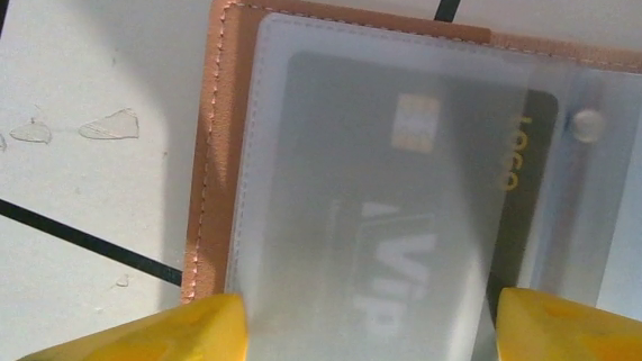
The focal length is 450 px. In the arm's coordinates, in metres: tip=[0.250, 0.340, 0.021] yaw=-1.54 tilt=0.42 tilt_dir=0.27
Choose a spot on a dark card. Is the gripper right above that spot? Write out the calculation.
Dark card: at (392, 215)
Where the gripper would land: (371, 306)
Gap right in the picture ≈ 0.006 m
Gap up in the picture ≈ 0.020 m
Picture right, in the arm's axes = (cos(yaw), sin(yaw)) = (cos(-1.54), sin(-1.54)) = (0.031, -1.000)
Picture up, in the arm's axes = (-sin(yaw), cos(yaw)) = (1.000, 0.031)
Move = gap right * picture right + gap up * picture up = 0.006 * (0.031, -1.000) + 0.020 * (1.000, 0.031) = (0.020, -0.005) m
Target = tip + move = (0.250, 0.340) + (0.020, -0.005) = (0.270, 0.335) m
Distance to move = sqrt(0.020^2 + (-0.005)^2) = 0.021 m
Lined up (within 0.02 m)? 0.021 >= 0.02, so no
